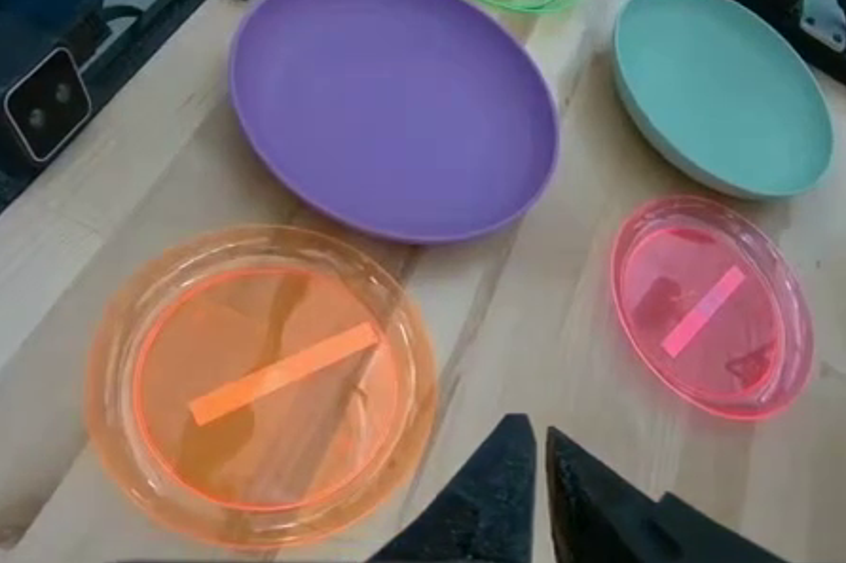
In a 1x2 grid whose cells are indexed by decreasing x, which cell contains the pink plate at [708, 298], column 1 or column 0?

Column 0

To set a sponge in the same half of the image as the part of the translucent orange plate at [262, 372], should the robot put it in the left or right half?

Left

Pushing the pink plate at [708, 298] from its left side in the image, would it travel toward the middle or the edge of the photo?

The edge

